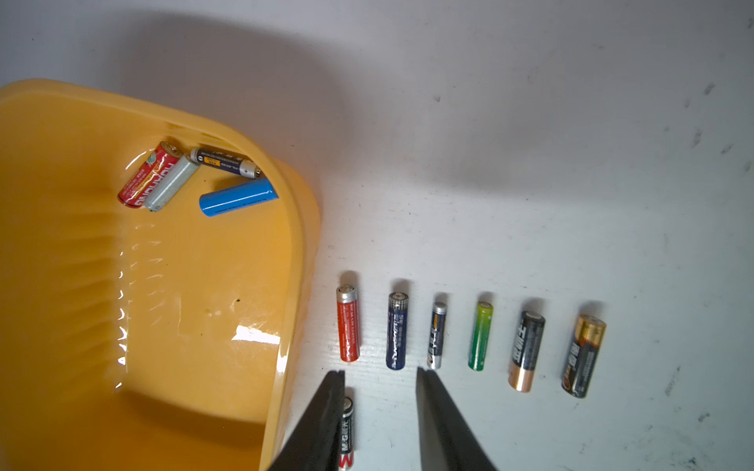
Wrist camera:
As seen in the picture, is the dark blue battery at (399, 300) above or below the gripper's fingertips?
Above
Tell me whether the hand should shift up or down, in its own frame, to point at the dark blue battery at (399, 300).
Down
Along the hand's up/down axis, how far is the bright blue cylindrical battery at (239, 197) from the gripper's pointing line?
Up 3.4 centimetres
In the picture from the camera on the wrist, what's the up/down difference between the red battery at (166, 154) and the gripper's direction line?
Up 5.6 centimetres
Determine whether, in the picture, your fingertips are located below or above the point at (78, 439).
Above
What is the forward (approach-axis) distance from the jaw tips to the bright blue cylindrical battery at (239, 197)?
9.3 centimetres
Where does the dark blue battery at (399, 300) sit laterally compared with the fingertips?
Right 1.4 centimetres
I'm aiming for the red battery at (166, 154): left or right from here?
Left
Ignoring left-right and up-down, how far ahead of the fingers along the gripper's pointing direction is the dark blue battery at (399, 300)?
7.2 centimetres
